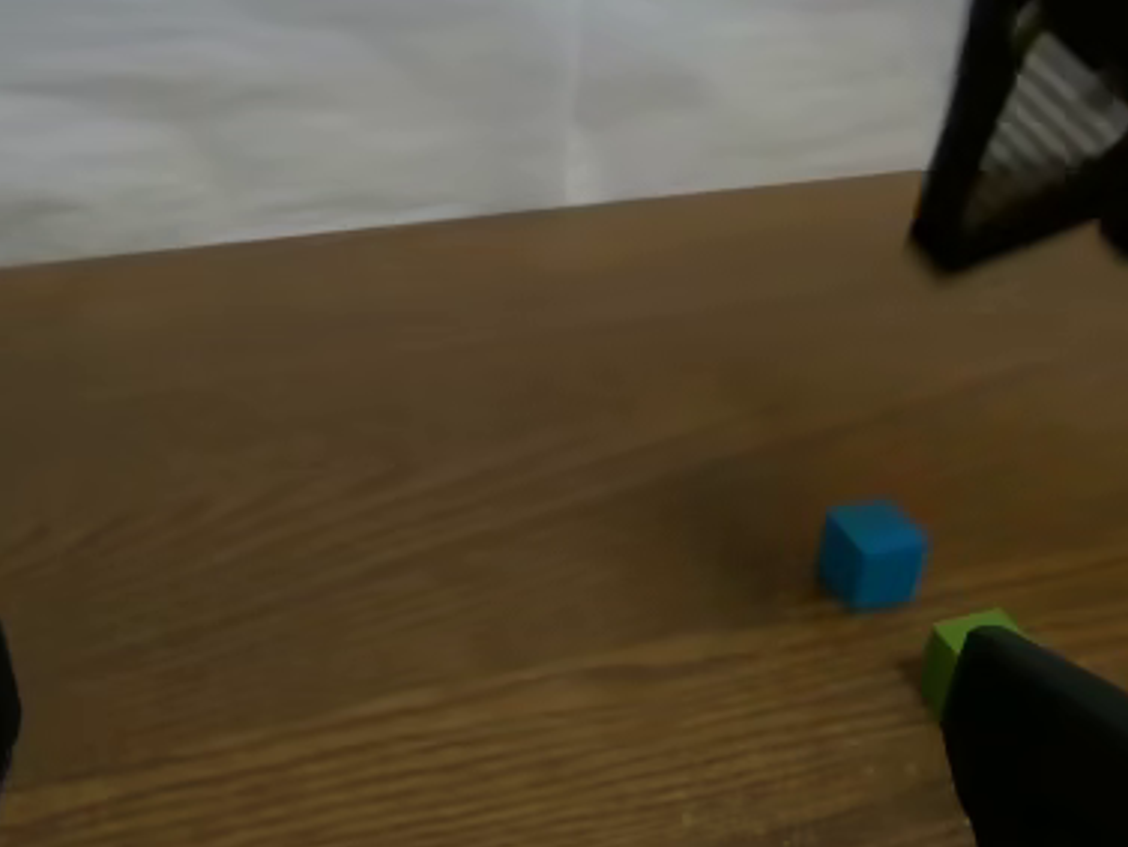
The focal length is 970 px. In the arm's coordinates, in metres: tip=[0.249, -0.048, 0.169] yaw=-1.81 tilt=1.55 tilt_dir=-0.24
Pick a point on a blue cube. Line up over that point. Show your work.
Blue cube: pixel (872, 549)
Going straight down, the gripper lands: below the image
Gap right in the image ≈ 0.130 m
Gap up in the image ≈ 0.207 m
Image right, in the arm's axes = (cos(yaw), sin(yaw)) = (cos(-1.81), sin(-1.81)) = (-0.237, -0.972)
Image up, in the arm's axes = (-sin(yaw), cos(yaw)) = (0.972, -0.237)
Move = gap right * image right + gap up * image up = 0.130 * (-0.237, -0.972) + 0.207 * (0.972, -0.237) = (0.170, -0.175) m
Target = tip + move = (0.249, -0.048) + (0.170, -0.175) = (0.419, -0.223) m
Length of the move = sqrt(0.170^2 + (-0.175)^2) = 0.244 m
Lined up before the move (within 0.02 m)? 0.244 >= 0.02, so no
